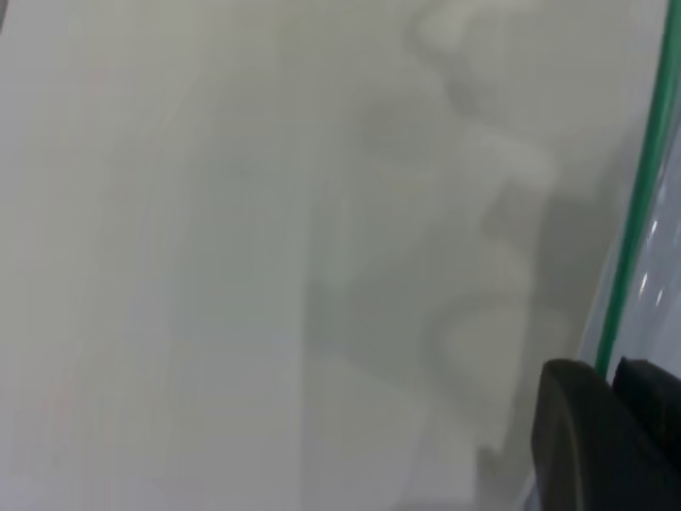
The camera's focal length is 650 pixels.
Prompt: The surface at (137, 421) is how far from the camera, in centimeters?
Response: 26.6

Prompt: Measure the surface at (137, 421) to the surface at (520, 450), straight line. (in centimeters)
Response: 15.0

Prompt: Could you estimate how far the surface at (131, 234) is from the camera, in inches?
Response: 12.2

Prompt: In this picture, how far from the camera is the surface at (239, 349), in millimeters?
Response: 270

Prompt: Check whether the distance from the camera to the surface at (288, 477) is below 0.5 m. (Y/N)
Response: Y.

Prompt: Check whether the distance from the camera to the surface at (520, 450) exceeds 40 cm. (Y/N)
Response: N.

